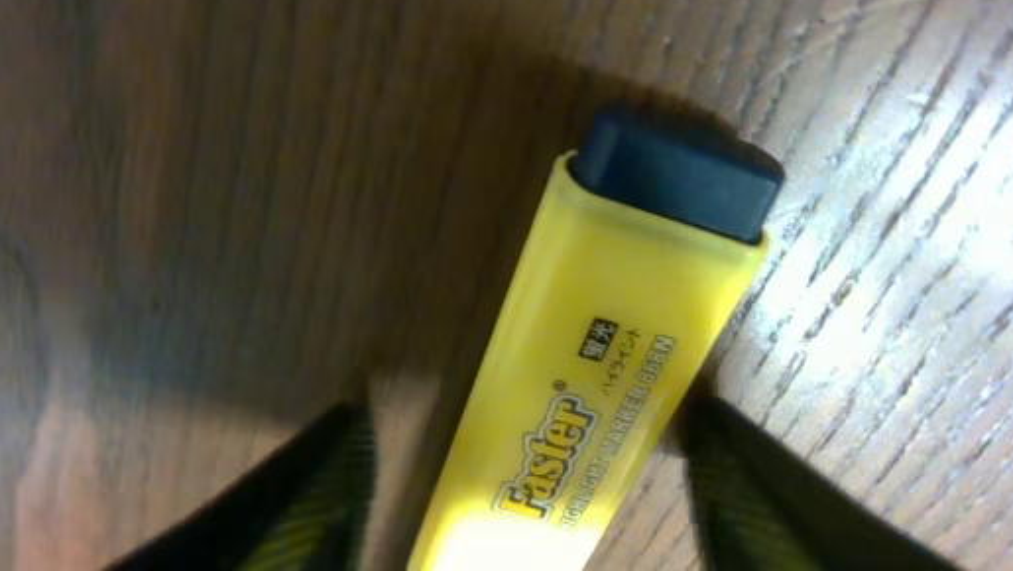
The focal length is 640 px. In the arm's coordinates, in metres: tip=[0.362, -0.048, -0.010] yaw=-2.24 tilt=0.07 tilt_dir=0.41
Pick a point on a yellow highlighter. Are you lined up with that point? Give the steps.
Yellow highlighter: pixel (646, 243)
Spot straight below the gripper: (524, 448)
Gap right in the picture ≈ 0.013 m
Gap up in the picture ≈ 0.040 m
Picture right, in the arm's axes = (cos(yaw), sin(yaw)) = (cos(-2.24), sin(-2.24)) = (-0.620, -0.784)
Picture up, in the arm's axes = (-sin(yaw), cos(yaw)) = (0.784, -0.620)
Move = gap right · picture right + gap up · picture up = 0.013 · (-0.620, -0.784) + 0.040 · (0.784, -0.620) = (0.023, -0.035) m
New position = tip + move = (0.362, -0.048) + (0.023, -0.035) = (0.385, -0.083) m
Length of the move = √(0.023² + (-0.035)²) = 0.042 m
Lined up (within 0.02 m)? 0.042 ≥ 0.02, so no
